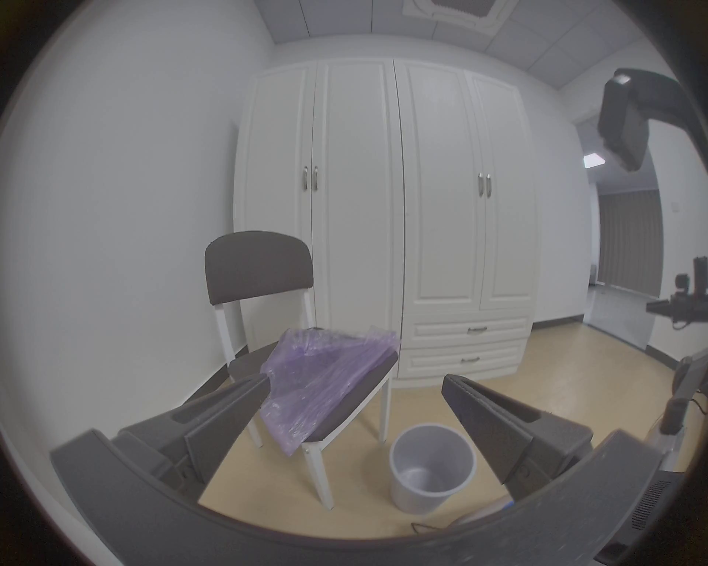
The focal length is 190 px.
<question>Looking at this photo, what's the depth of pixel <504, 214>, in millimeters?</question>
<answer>739 millimeters</answer>
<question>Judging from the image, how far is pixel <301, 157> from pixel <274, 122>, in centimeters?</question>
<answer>26.0 centimeters</answer>
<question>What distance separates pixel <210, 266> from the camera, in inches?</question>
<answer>17.0 inches</answer>
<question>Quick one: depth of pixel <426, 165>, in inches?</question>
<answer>28.3 inches</answer>
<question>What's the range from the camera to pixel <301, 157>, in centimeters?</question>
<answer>73.3 centimeters</answer>
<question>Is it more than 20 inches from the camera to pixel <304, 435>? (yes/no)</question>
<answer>No</answer>
